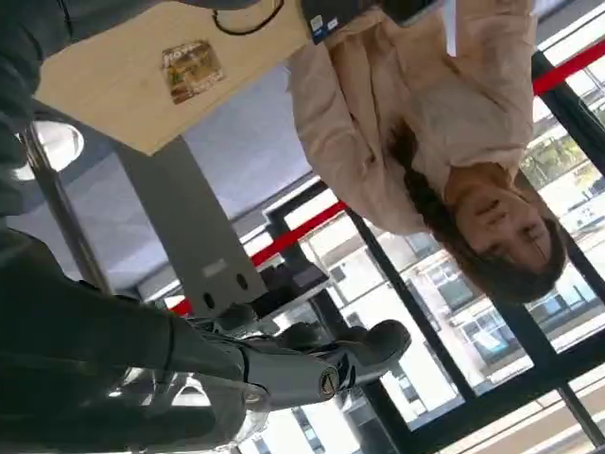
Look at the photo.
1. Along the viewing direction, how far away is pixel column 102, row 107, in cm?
51.7 cm
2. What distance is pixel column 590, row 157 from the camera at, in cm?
326.0 cm
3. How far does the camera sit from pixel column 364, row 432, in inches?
135.2 in
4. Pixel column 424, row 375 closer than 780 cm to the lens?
Yes
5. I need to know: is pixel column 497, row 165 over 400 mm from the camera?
Yes
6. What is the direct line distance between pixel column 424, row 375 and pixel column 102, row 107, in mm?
3402 mm
